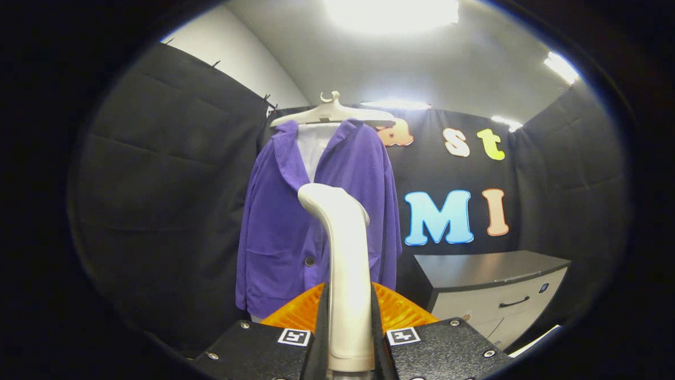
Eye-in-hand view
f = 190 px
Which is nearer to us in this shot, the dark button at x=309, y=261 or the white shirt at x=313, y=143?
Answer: the dark button
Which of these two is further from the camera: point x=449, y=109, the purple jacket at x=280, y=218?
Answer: Point x=449, y=109, by depth.
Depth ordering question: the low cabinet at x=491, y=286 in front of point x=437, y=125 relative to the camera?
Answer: yes
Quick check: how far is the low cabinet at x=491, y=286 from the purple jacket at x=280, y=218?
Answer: Roughly 51.3 centimeters in a straight line.
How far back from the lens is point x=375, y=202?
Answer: That's 38.9 centimeters.
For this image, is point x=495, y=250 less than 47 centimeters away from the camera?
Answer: no
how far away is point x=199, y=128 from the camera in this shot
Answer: Depth: 73.5 centimeters.
